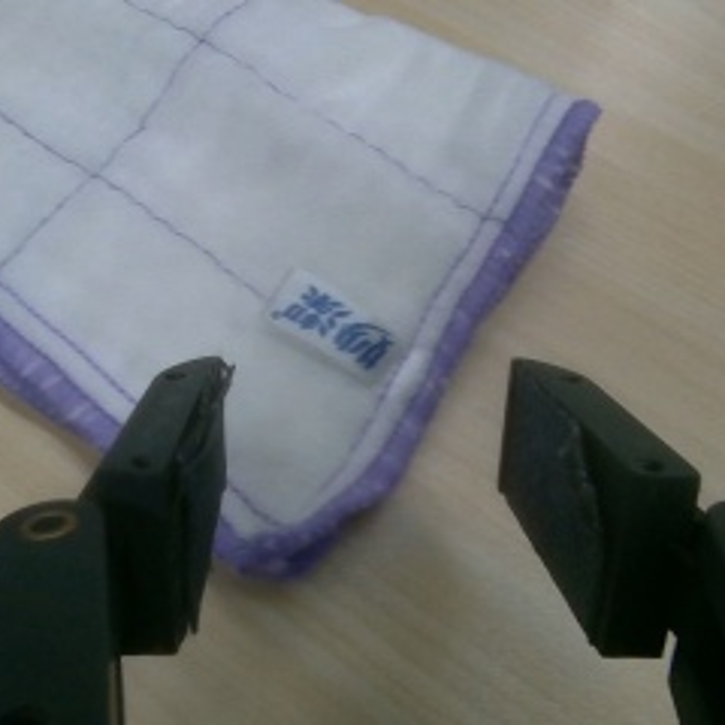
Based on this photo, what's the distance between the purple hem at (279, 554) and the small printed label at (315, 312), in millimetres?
53
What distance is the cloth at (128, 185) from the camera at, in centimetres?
15.8
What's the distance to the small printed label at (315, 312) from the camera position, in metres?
0.147
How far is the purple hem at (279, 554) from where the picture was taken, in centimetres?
12.4
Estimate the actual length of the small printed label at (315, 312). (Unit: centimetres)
2.9
